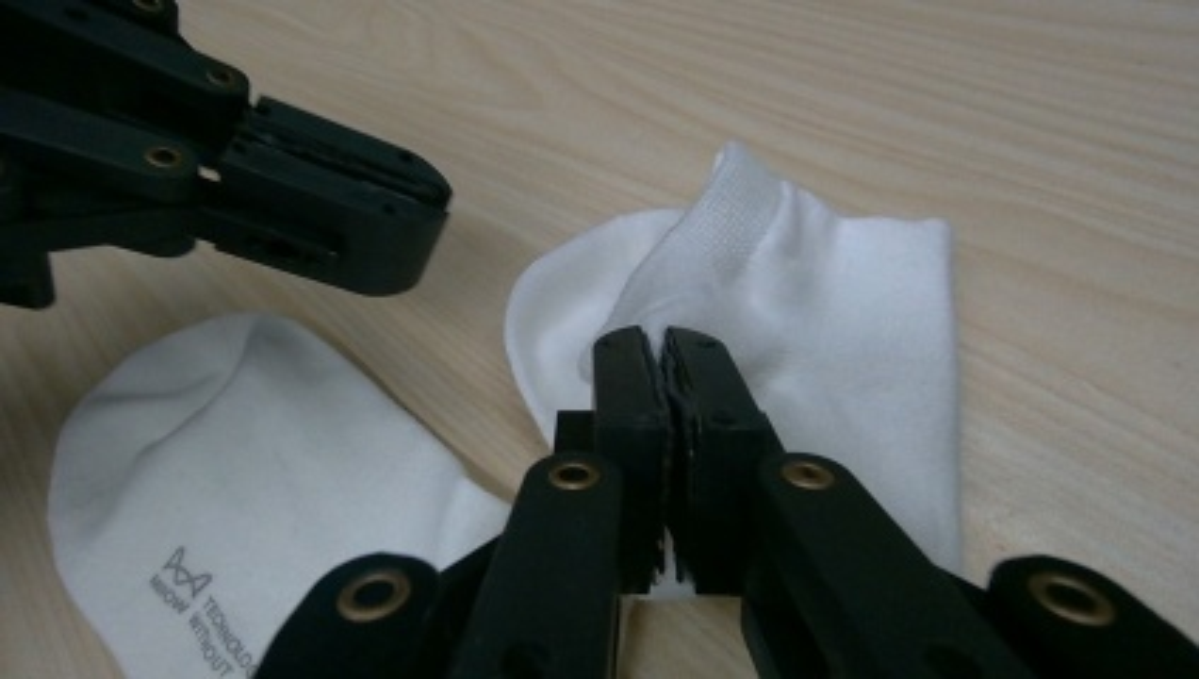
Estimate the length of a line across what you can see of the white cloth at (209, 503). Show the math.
Physical span ≈ 9.0 cm
Edges: (65, 583), (392, 403)
Span in pixels = √((392 - 65)² + (583 - 403)²) = 373 px
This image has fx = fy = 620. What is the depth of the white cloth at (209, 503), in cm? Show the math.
Depth = focal length × physical span / span in pixels = 620 × 9.0 / 373 = 15.0 cm
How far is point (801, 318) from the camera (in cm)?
11.3
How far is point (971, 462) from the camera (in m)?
0.122
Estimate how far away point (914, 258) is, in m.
0.123
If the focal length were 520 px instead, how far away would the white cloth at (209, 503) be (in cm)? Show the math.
Depth = focal length × physical span / span in pixels = 520 × 9.0 / 373 = 12.5 cm
